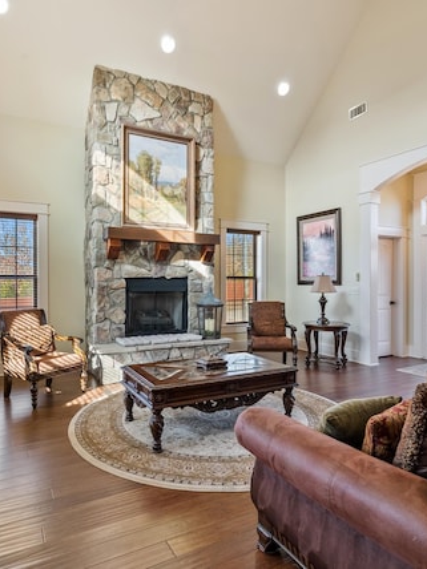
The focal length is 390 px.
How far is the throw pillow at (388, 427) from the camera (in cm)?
142.5
